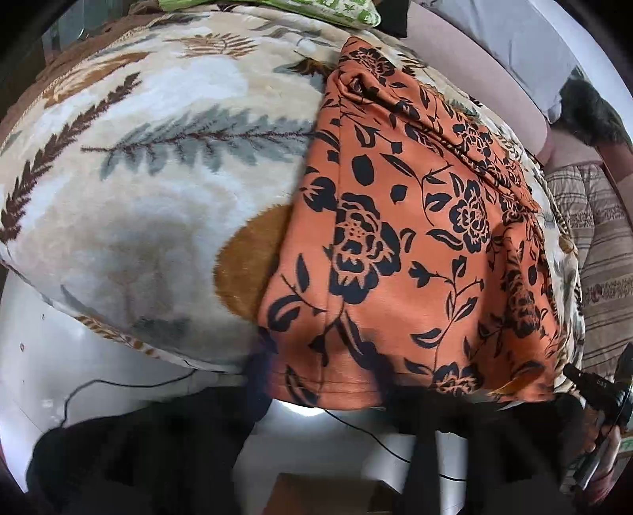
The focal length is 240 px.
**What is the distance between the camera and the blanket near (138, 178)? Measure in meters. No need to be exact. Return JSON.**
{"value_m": 0.12}

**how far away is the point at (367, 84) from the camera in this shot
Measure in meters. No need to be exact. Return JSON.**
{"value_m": 0.20}

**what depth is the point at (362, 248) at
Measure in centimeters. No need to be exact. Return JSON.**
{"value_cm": 14}

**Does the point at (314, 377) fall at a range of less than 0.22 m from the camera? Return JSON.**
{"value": true}

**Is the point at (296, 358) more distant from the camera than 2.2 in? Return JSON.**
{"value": true}

